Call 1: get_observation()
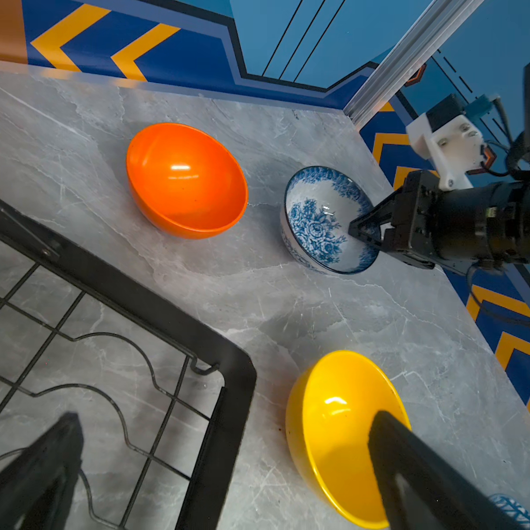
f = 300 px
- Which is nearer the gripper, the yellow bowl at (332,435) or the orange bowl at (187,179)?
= yellow bowl
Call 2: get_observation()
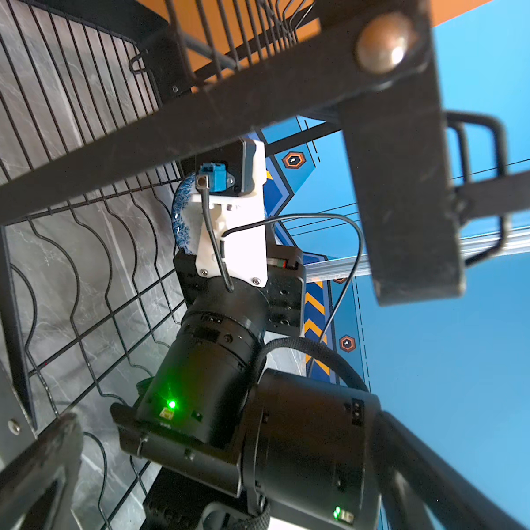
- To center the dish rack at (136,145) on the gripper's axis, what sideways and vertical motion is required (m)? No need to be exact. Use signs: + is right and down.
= (-0.02, -0.08)
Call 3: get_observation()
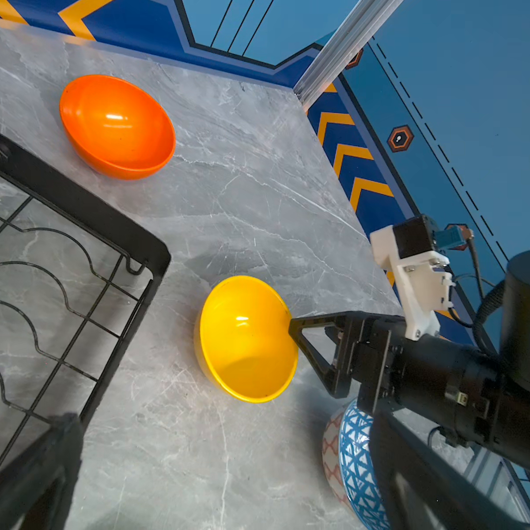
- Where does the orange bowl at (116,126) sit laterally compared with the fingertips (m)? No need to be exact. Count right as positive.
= -0.12
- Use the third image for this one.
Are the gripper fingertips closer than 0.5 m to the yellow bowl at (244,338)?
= Yes
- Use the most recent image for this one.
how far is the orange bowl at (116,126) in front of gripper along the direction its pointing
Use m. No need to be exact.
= 0.30
